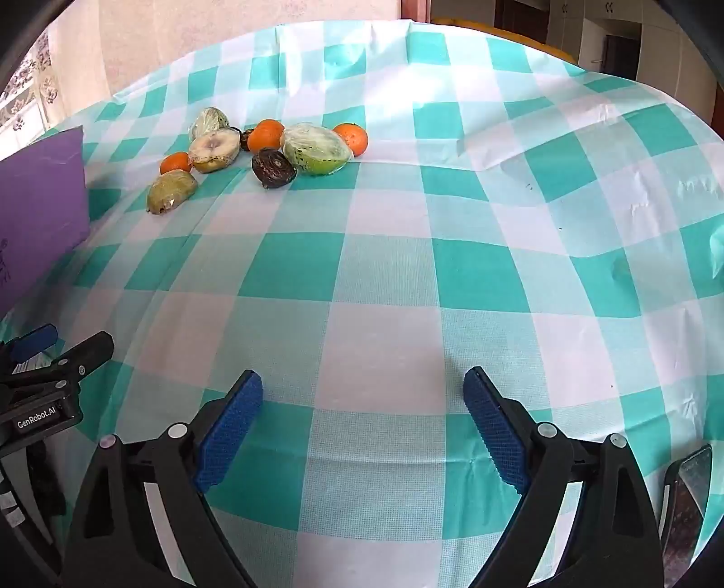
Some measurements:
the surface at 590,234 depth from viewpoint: 6.5 inches
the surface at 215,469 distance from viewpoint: 2.5 inches
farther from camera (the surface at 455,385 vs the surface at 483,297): the surface at 483,297
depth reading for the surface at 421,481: 3.6 inches
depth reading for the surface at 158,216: 8.4 inches
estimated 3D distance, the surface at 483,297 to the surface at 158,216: 11.5 inches
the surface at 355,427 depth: 4.2 inches
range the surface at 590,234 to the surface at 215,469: 10.6 inches
